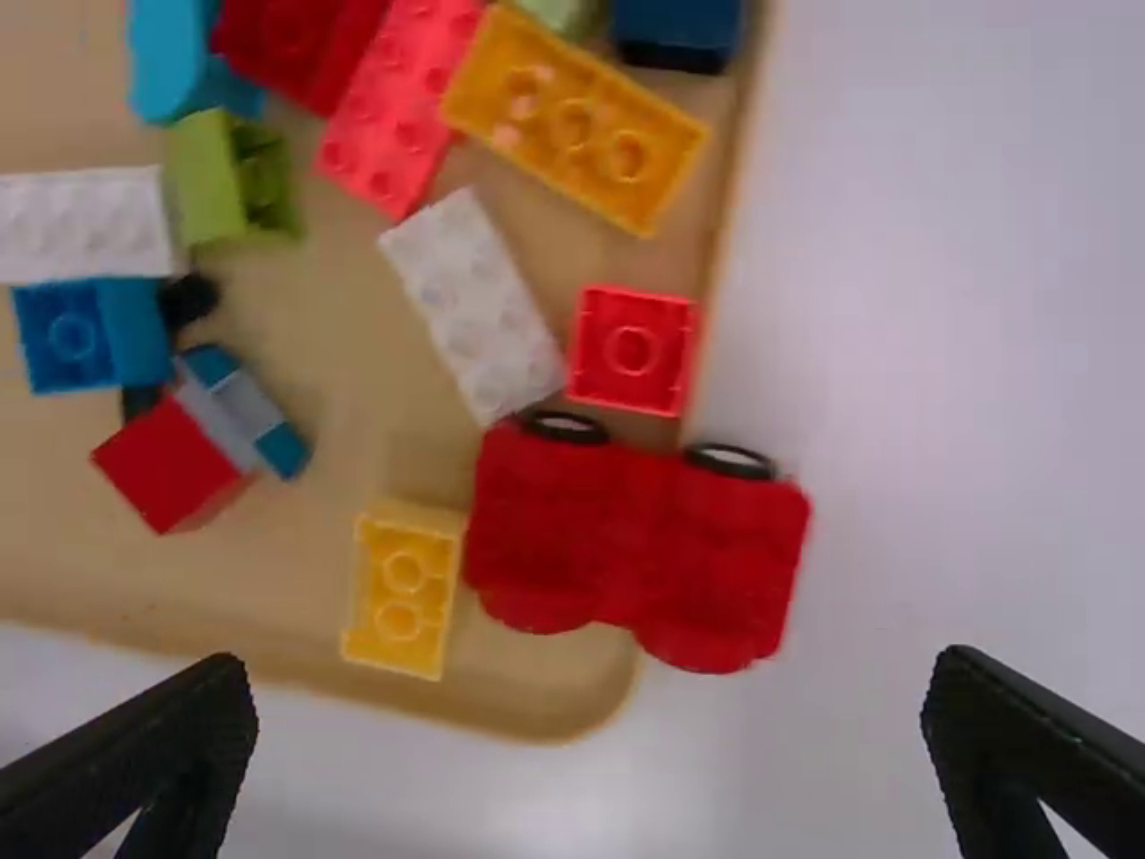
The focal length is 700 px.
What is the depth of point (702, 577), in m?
0.19
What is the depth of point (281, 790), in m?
0.26
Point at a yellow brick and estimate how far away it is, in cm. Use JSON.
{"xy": [403, 600], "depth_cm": 21.2}
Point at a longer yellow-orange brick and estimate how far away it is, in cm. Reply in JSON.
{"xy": [573, 122], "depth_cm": 18.1}
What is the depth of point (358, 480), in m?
0.23
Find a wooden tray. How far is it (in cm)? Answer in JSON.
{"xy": [324, 688], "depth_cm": 23.8}
